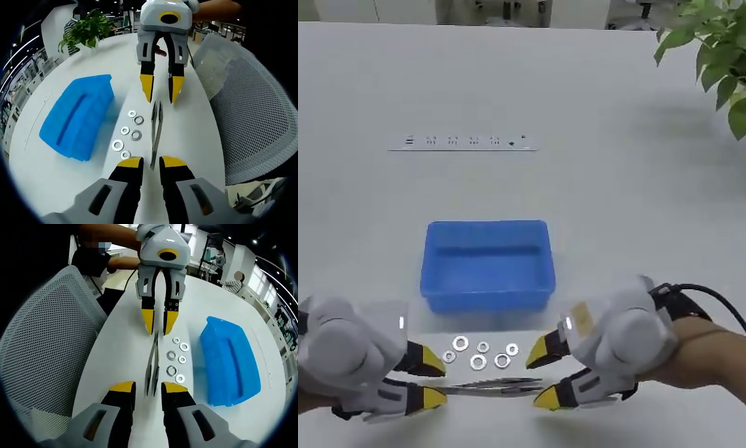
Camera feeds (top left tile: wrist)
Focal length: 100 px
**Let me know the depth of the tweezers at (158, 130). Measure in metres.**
approx. 0.158m

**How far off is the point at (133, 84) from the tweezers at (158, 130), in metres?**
approx. 0.141m

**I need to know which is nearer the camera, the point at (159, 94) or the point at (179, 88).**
the point at (179, 88)

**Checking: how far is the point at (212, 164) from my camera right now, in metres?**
approx. 0.115m

